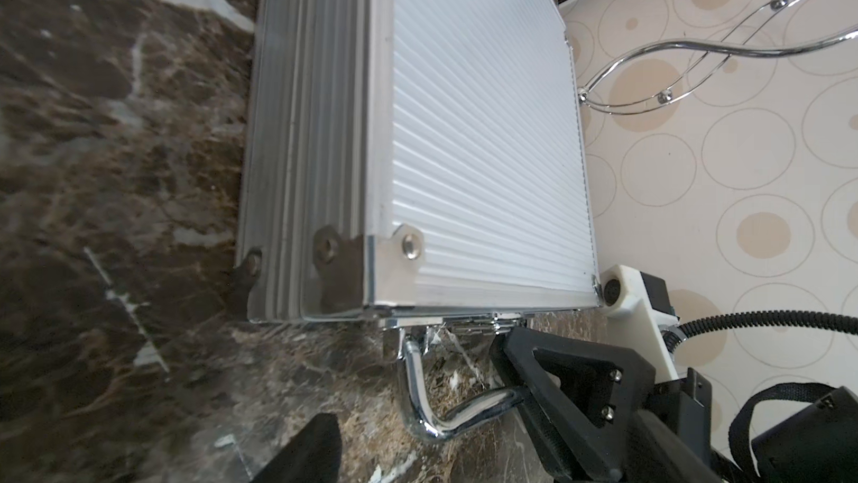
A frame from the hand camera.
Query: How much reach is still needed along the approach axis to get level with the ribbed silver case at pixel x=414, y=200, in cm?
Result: 2.7 centimeters
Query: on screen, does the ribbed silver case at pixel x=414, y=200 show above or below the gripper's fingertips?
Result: above
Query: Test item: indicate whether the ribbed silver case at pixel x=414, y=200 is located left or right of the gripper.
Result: left
